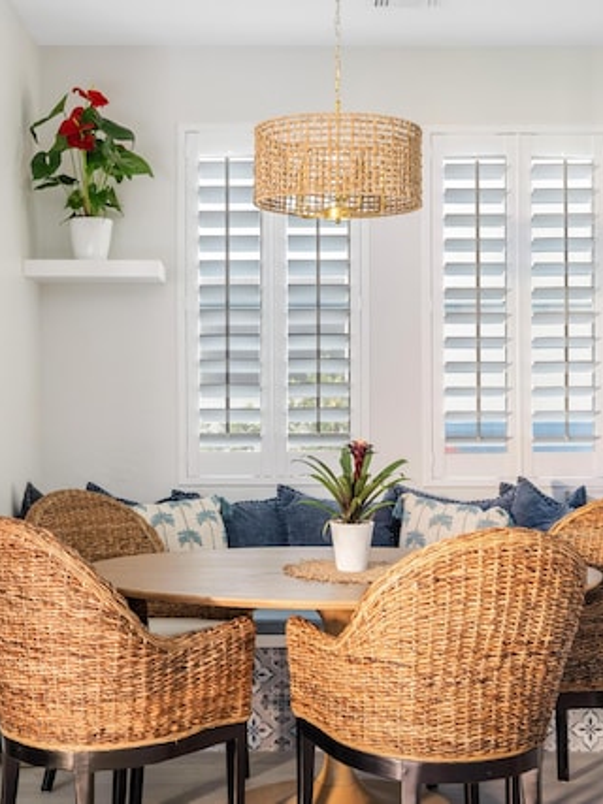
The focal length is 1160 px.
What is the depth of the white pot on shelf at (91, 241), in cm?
425.4
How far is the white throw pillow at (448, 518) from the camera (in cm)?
414.8
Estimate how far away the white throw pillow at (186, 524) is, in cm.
412.9
